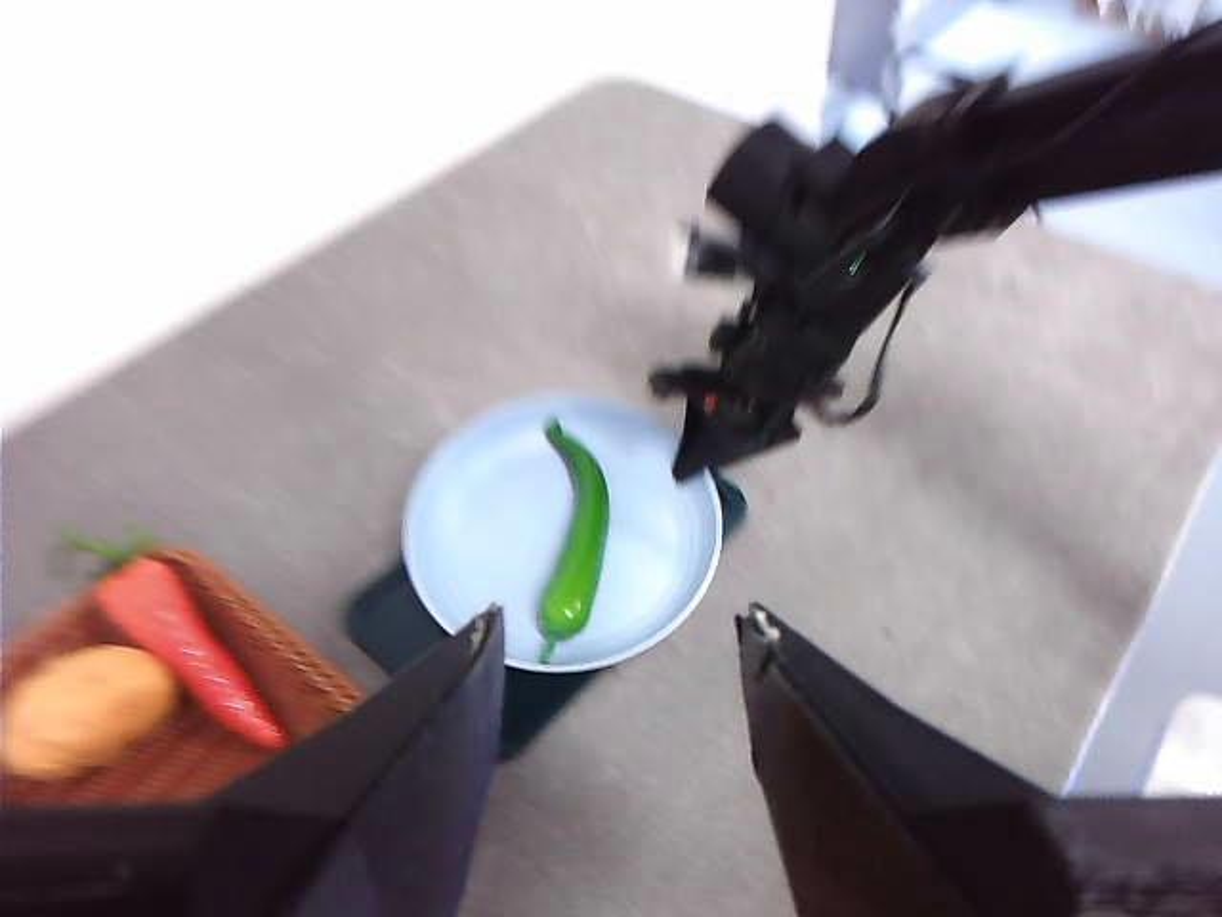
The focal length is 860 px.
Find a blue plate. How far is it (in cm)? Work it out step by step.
Pixel: (489, 501)
Endpoints: (403, 533), (720, 533)
Apparent size = 720 - 403 = 317 px
Physical size ≈ 22.0 cm
Distance from the camera = focal length * physical size / apparent size = 860 * 22.0 / 317 = 59.7 cm
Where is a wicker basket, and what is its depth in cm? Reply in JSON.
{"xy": [193, 755], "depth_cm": 51.4}
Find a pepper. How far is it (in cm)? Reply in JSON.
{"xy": [569, 591], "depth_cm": 56.0}
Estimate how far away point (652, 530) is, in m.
0.618
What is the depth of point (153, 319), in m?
0.777
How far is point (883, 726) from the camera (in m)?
0.092
